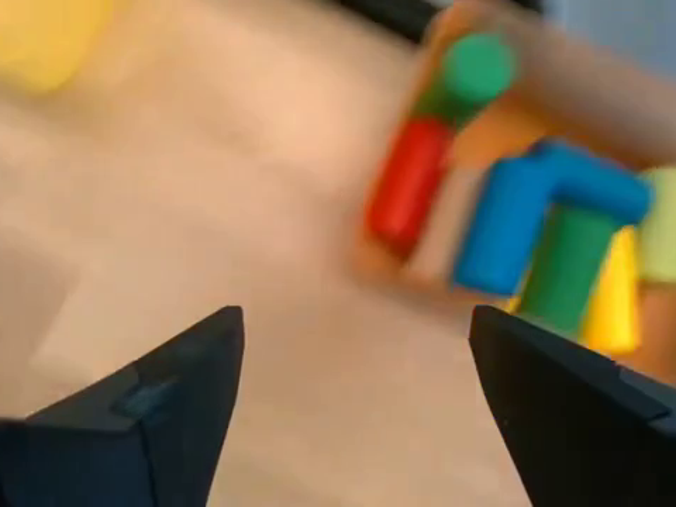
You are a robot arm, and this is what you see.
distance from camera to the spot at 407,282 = 24.1 centimeters
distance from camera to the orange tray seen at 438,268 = 19.4 centimeters
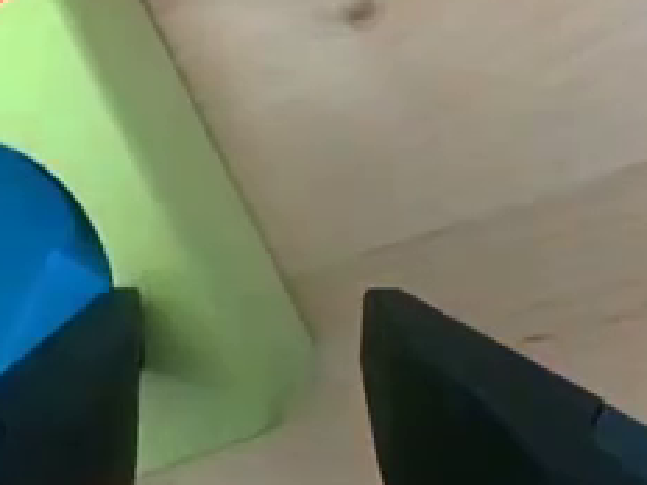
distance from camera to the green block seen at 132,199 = 10.6 centimeters
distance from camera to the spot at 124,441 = 9.4 centimeters
